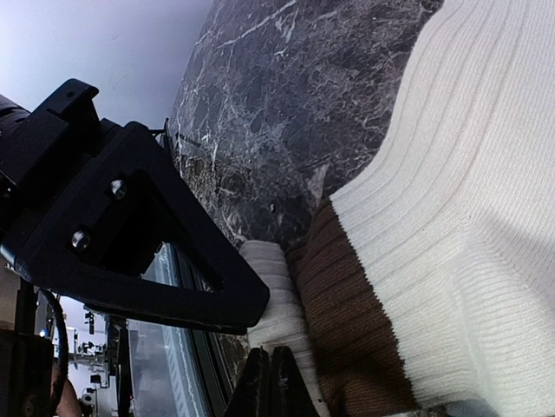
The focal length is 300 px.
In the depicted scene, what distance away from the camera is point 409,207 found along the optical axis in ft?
0.255

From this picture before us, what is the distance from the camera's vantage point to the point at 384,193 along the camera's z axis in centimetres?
8.7

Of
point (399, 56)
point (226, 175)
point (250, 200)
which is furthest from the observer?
point (226, 175)

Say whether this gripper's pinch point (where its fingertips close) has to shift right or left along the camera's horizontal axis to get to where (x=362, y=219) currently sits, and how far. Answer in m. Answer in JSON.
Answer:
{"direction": "right", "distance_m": 0.029}

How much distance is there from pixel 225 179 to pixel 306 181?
10.4 centimetres

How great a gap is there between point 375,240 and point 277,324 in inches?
1.74

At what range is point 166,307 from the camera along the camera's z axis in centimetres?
8.4

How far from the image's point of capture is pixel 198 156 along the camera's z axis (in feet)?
1.014

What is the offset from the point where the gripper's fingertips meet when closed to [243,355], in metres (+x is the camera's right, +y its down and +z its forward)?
(-0.015, 0.029, 0.057)

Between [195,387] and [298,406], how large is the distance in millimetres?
182

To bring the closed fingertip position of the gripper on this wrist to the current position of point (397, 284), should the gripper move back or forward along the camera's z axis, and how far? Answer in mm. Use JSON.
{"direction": "back", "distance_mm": 19}

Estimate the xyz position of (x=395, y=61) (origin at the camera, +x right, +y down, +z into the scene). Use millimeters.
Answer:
(47, -54, 94)

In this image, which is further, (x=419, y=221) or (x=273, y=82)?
(x=273, y=82)

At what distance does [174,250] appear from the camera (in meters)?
0.329

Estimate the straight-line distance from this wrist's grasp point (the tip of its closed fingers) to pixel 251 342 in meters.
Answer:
0.010

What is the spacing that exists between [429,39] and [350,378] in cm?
10.8

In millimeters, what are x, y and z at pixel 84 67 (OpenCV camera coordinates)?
(-429, -328, 543)

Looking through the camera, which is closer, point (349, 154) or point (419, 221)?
point (419, 221)

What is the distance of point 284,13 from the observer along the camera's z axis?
0.611ft

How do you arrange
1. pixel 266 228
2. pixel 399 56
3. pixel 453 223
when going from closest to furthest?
pixel 453 223, pixel 399 56, pixel 266 228

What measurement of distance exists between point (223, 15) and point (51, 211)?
425 millimetres

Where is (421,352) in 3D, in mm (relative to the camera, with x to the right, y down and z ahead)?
(39, 37, 63)

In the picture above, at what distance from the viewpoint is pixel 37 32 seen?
44.9 centimetres

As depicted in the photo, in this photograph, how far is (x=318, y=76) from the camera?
0.448ft

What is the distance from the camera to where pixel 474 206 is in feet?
0.198

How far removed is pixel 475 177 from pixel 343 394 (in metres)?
0.073

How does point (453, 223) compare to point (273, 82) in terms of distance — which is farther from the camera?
point (273, 82)
